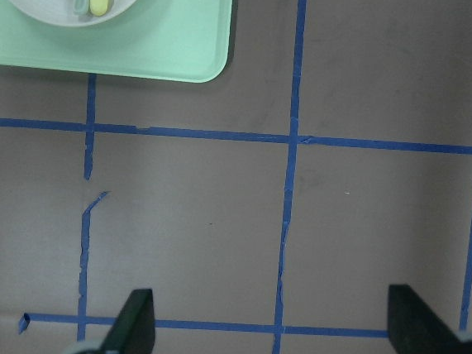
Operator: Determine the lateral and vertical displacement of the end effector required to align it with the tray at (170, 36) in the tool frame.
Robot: 9.7cm left, 16.9cm up
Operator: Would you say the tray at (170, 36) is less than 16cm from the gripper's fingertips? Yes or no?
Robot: no
